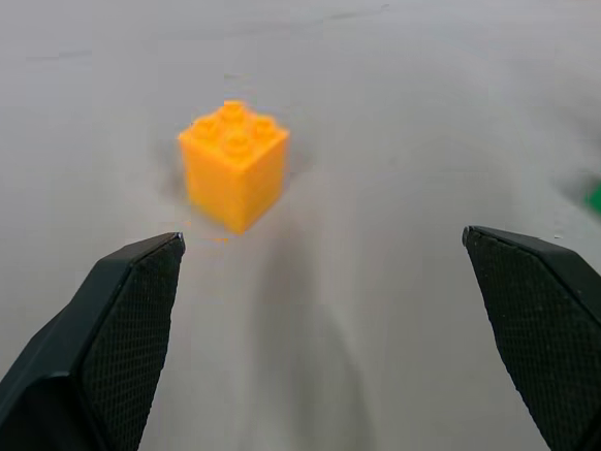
Locate a yellow-orange cube with one point. column 233, row 163
How much is the distance from the point at column 342, row 328 to the point at column 501, row 321? I need it in cm. 7.6 cm.
